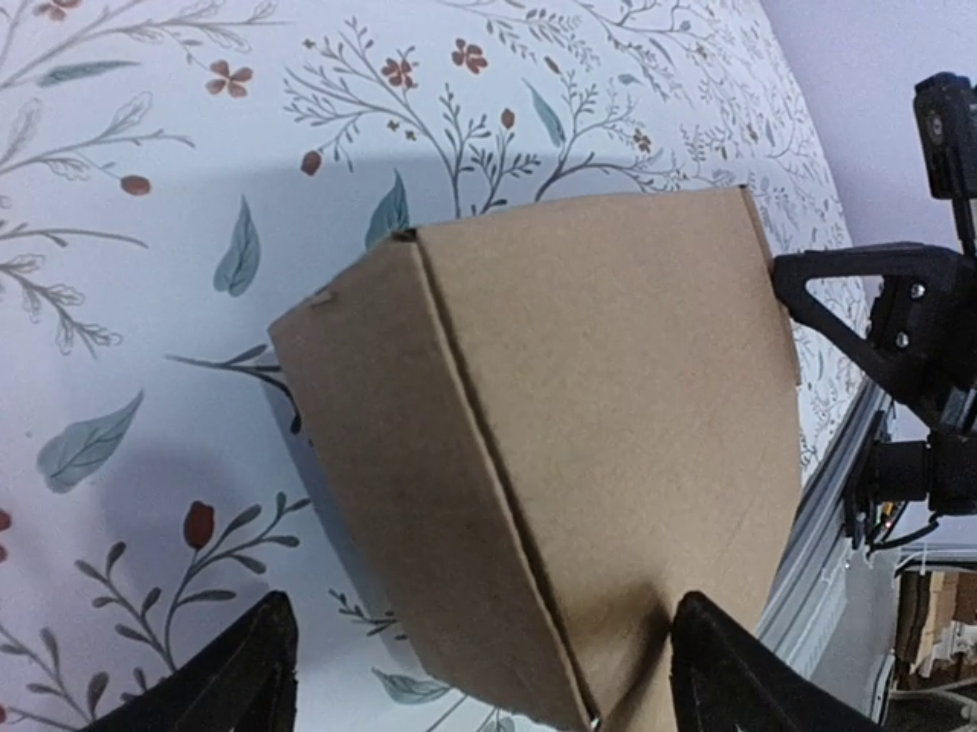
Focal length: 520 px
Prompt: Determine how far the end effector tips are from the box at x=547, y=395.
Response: 4.9 cm

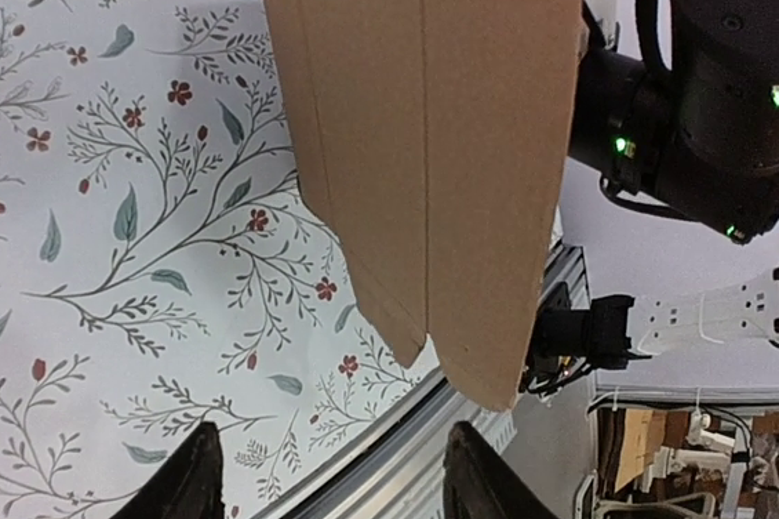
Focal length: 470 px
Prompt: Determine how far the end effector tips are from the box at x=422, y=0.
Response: 12.5 cm

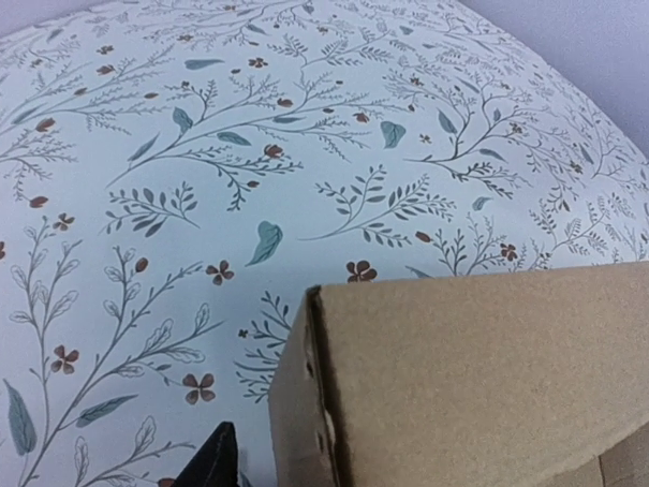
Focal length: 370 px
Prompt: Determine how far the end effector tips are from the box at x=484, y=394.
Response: 5.3 cm

